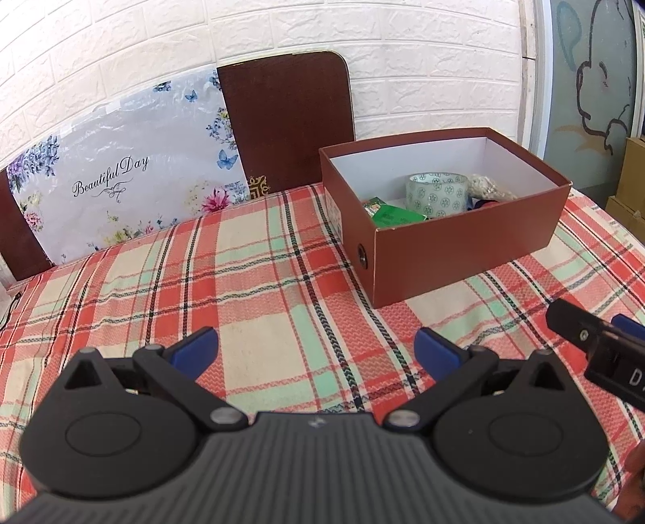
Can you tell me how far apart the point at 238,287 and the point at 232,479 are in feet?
1.006

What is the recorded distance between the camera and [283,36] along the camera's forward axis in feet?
1.233

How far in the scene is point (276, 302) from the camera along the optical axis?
0.315 m

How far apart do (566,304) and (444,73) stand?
1.752ft

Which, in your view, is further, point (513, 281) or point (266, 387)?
point (513, 281)

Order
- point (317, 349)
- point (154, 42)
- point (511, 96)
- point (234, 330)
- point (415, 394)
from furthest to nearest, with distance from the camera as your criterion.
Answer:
point (511, 96), point (154, 42), point (234, 330), point (317, 349), point (415, 394)

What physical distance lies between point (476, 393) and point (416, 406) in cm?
2.5

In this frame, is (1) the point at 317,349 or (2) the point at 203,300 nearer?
(1) the point at 317,349

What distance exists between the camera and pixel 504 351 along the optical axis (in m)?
0.221

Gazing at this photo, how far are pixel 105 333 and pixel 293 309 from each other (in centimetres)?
24.1

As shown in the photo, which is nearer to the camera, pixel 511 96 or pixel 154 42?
pixel 154 42

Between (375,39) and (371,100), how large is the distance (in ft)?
0.382

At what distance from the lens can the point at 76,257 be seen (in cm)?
47.1

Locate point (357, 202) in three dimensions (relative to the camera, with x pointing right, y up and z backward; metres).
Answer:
(0.037, 0.050, -0.255)

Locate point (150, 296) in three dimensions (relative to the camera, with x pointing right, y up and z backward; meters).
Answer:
(-0.211, -0.045, -0.343)

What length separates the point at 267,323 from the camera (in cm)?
29.4

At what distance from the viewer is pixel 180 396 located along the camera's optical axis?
6.6cm

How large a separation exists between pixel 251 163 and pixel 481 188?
13.86 inches

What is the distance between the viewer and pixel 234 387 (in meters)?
0.241

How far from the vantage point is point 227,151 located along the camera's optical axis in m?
0.447

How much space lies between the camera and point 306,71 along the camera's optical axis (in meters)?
0.403

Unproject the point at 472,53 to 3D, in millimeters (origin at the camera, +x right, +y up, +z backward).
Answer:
(320, 421, -441)

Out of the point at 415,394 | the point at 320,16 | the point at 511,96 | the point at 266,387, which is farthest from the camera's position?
the point at 511,96
